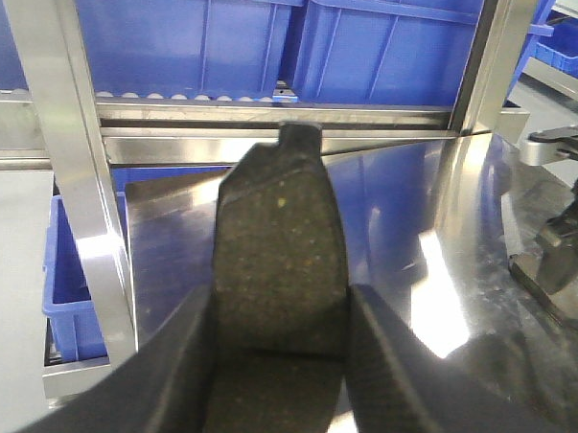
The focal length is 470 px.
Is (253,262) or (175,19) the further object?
(175,19)

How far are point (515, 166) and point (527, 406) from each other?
420 millimetres

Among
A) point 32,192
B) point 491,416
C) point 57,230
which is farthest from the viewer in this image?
point 32,192

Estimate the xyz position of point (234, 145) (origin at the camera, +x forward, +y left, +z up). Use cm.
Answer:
(68.6, 7.9, 10.4)

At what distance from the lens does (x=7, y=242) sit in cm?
141.9

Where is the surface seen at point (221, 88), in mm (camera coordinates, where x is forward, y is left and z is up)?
(766, 109, 209)

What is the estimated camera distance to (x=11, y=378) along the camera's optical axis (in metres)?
1.118

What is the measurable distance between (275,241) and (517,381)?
399 mm

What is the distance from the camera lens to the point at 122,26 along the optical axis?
0.656 meters

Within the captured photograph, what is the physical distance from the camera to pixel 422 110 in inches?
32.24

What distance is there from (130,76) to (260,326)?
0.680m

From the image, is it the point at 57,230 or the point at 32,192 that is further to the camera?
the point at 32,192

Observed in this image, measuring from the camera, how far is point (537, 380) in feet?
1.406

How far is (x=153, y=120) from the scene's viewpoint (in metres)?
0.654

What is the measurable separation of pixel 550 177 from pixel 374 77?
31.2 cm

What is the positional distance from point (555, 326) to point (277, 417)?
17.72 inches

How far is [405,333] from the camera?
0.308 ft

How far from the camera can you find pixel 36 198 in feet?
5.300

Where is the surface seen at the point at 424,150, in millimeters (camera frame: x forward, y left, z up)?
(754, -215, 105)

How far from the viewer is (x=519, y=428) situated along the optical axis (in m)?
0.065

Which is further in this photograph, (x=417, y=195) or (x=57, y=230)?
(x=57, y=230)

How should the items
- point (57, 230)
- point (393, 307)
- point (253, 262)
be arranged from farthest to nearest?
point (57, 230)
point (393, 307)
point (253, 262)

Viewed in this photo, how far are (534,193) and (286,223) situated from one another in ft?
2.146
